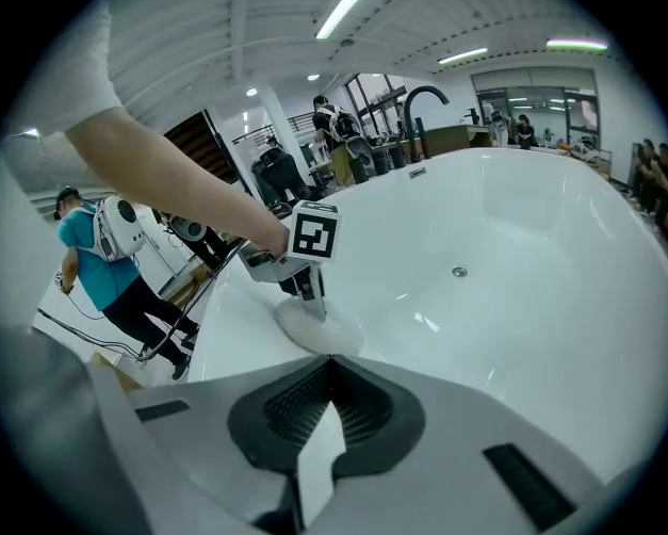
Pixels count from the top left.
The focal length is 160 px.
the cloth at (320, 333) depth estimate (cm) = 28.0
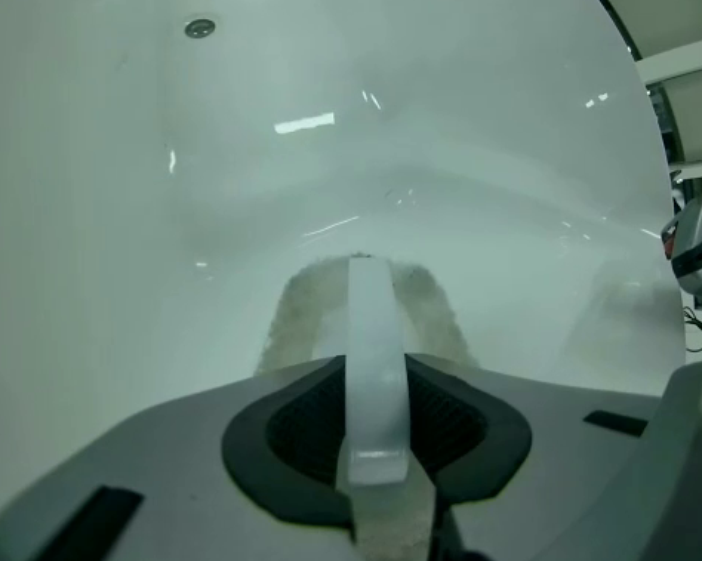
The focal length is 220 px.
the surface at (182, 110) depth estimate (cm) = 26.5
